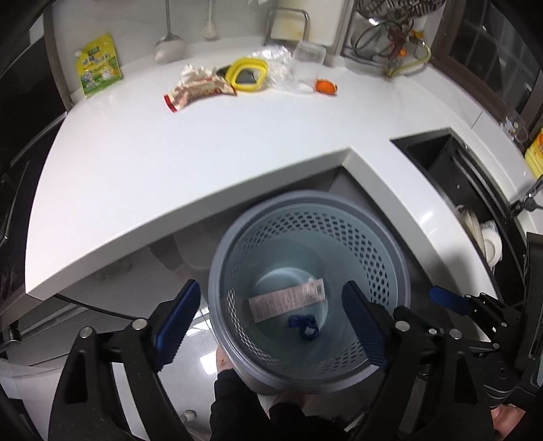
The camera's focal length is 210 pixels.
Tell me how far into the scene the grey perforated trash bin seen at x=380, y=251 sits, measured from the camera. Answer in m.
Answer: ~0.286 meters
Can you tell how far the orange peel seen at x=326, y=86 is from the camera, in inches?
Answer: ~12.5 inches
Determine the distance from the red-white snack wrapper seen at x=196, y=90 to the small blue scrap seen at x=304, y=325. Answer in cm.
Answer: ~50.7 centimeters
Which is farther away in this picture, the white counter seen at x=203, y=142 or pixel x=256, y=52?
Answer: pixel x=256, y=52
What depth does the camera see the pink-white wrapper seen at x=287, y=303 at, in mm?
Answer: ~439 millimeters
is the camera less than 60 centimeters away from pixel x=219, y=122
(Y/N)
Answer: Y
